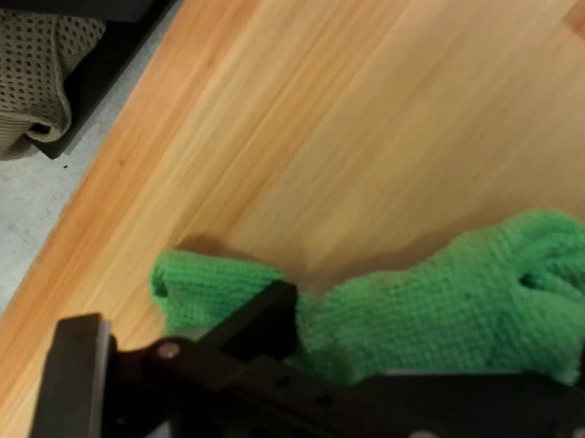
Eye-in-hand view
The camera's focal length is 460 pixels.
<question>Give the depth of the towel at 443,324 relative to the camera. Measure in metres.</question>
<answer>0.105</answer>
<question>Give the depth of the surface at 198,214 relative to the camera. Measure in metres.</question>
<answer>0.141</answer>
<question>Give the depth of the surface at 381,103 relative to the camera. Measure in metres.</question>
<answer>0.121</answer>
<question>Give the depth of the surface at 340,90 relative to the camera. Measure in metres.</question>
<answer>0.122</answer>
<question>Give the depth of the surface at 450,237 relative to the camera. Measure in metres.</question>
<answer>0.130</answer>
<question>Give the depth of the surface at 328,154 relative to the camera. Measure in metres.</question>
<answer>0.128</answer>
